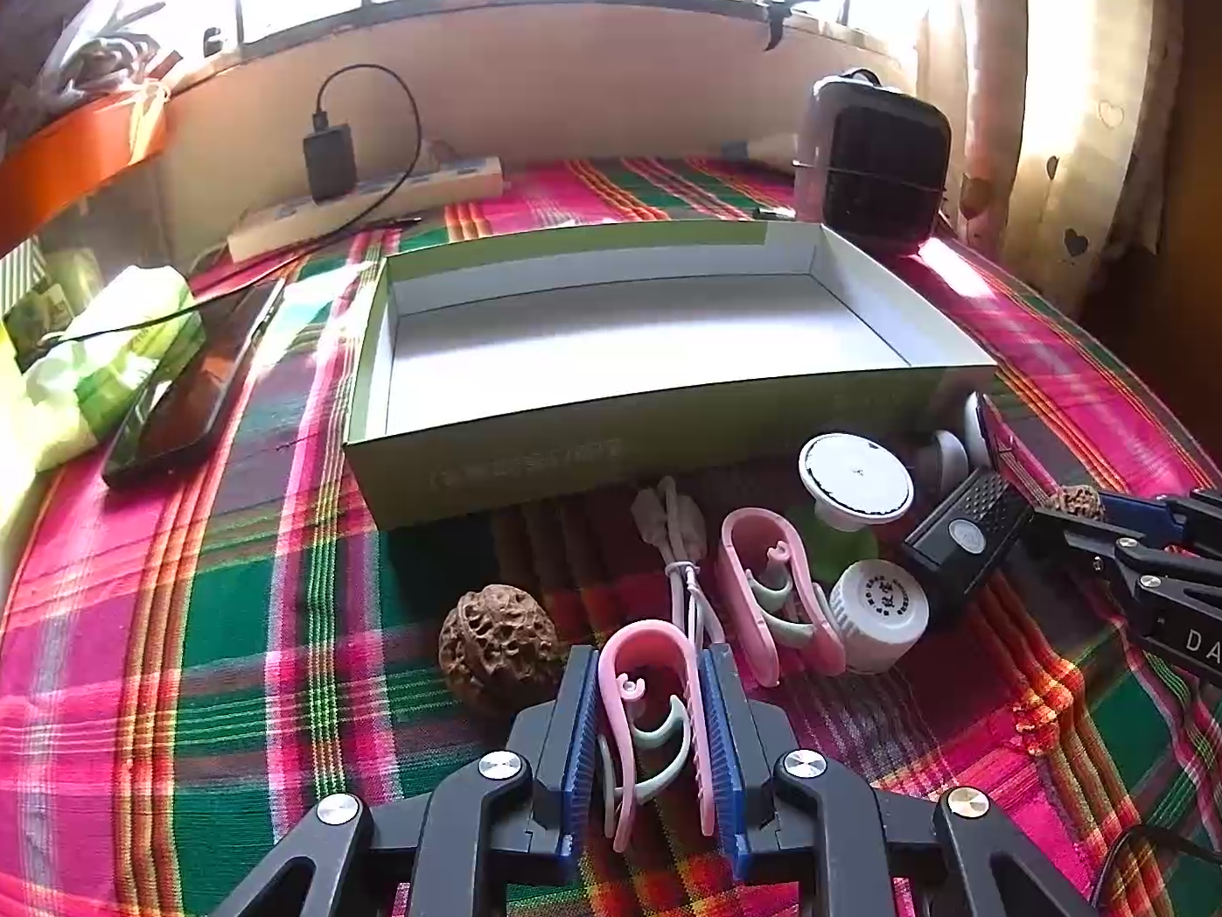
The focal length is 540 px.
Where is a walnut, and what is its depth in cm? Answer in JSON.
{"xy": [500, 649], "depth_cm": 11.2}
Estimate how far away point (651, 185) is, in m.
0.430
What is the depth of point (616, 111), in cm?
46.3
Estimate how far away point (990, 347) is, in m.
0.272
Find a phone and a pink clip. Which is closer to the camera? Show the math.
Phone: at (209, 349), depth ~ 21.7 cm
Pink clip: at (763, 542), depth ~ 14.5 cm
Comparison: 14.5 < 21.7
Closer: pink clip
